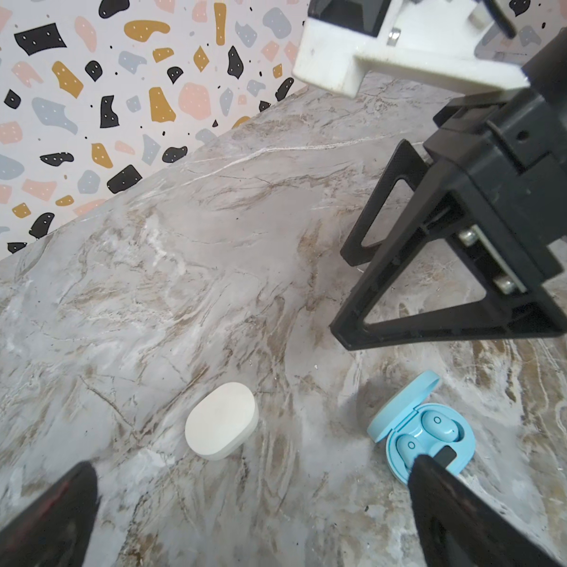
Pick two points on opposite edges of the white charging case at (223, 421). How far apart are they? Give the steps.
Real size: about 4.3 cm
Opposite edges: (202, 399), (242, 442)
Size in the image = sqrt((242 - 202)^2 + (442 - 399)^2) = 59 px
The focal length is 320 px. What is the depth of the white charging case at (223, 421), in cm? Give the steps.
Distance = focal length * real size / size in the image = 320 * 4.3 / 59 = 23.3 cm
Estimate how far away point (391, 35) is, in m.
0.124
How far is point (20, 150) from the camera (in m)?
0.452
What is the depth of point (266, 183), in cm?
45.8
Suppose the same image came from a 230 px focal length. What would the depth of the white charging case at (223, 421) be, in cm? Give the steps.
Distance = focal length * real size / size in the image = 230 * 4.3 / 59 = 16.8 cm
